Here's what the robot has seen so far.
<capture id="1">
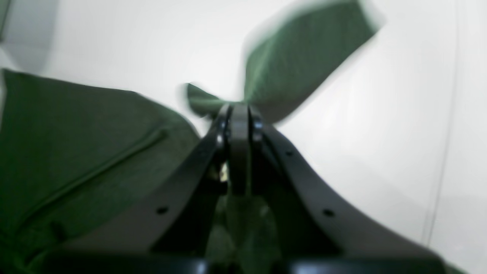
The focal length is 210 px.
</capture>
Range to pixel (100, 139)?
about 27.4 cm
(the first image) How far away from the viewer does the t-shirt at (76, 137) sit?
about 28.4 cm
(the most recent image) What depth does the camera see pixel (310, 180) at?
about 6.8 cm
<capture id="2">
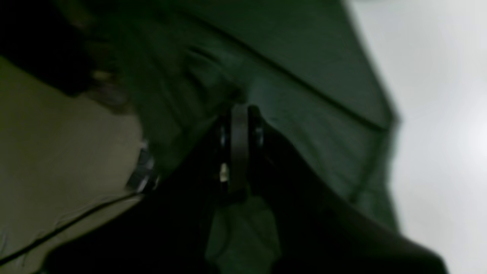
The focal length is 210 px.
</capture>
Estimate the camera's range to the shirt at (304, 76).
about 29.6 cm
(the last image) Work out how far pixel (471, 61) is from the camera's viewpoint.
about 29.5 cm
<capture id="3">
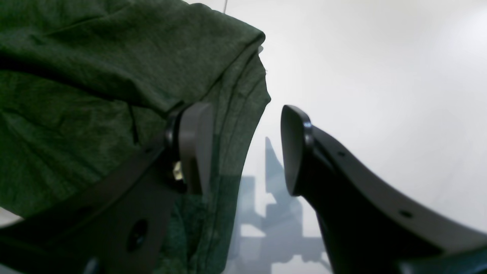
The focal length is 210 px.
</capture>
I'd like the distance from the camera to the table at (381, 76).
about 18.1 cm
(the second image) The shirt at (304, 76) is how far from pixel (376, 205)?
about 19.6 cm
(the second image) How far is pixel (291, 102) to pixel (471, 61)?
about 27.1 cm
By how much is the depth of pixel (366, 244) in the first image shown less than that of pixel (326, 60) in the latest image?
13.2 cm
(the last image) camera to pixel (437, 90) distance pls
about 18.3 cm
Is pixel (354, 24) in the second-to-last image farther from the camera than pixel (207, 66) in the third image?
yes
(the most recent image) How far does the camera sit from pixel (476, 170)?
about 18.9 cm
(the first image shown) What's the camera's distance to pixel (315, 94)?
about 20.5 cm
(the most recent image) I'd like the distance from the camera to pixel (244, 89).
about 17.2 cm
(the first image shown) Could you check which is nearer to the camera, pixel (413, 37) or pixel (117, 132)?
pixel (413, 37)
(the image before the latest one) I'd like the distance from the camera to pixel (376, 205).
about 27.0 cm
